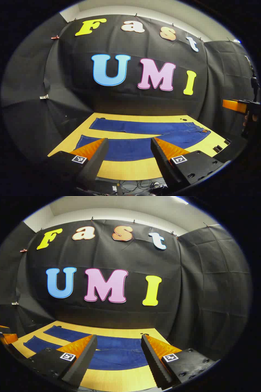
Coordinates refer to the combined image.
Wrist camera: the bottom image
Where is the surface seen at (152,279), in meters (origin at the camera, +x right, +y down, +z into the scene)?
(0.211, -0.148, 0.810)

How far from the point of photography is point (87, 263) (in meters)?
0.67

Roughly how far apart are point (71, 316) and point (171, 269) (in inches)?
46.24

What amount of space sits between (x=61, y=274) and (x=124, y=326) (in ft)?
2.73

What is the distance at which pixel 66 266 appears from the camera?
2.063 ft

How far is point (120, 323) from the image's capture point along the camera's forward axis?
815 millimetres

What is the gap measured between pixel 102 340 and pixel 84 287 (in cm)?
51.2

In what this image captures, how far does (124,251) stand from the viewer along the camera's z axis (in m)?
0.73

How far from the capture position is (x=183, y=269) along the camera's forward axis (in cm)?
91.2

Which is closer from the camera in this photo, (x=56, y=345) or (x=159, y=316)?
(x=56, y=345)

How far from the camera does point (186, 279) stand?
0.89 metres

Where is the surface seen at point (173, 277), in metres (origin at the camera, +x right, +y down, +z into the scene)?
(0.473, -0.198, 0.893)

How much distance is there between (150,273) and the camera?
0.81m

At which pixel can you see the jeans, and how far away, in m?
[112, 353], 0.432 m

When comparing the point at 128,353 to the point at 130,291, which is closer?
the point at 128,353

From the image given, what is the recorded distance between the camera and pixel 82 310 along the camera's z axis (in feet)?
2.37

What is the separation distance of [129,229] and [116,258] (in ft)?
1.55

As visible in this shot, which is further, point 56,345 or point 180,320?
point 180,320
